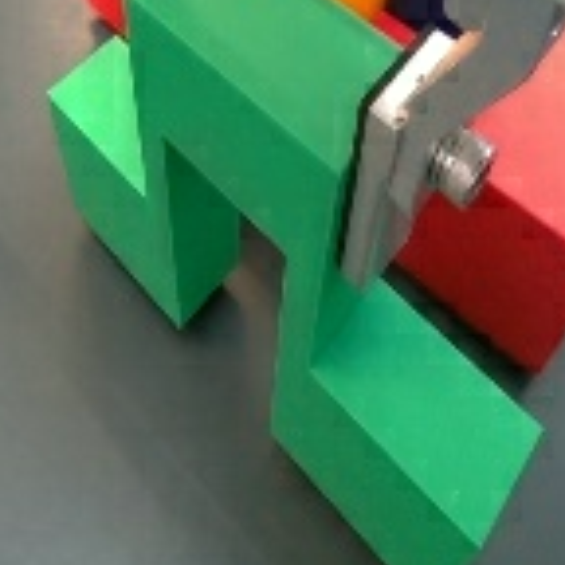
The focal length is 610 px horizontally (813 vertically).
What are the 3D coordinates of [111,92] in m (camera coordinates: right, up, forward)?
(-0.059, 0.049, 0.206)

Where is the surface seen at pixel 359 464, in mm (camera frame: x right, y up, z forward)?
(21, -37, 170)

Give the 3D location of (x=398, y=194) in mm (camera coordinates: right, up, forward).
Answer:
(22, 13, 117)

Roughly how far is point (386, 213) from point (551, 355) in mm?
110

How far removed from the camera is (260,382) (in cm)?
21.5

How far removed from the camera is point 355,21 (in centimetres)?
13.8

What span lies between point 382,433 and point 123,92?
12.1 centimetres

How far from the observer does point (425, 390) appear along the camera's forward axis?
165 millimetres

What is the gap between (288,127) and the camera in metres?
0.12

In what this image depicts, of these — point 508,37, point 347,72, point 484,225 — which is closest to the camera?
point 508,37

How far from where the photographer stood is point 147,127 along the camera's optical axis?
164 mm

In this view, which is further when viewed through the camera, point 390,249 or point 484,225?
point 484,225

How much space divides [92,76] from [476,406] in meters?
0.15

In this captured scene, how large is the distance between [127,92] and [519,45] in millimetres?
145

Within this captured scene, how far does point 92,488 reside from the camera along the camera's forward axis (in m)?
0.19

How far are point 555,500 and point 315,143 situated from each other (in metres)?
0.14

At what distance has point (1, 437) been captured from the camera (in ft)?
0.65

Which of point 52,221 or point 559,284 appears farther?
point 52,221

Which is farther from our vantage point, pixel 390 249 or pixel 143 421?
pixel 143 421

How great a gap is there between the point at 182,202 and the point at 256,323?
0.06 m

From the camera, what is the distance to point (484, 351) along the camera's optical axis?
22.7 cm

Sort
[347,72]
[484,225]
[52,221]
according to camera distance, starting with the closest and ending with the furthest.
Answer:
[347,72] → [484,225] → [52,221]

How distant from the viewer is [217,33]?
134mm
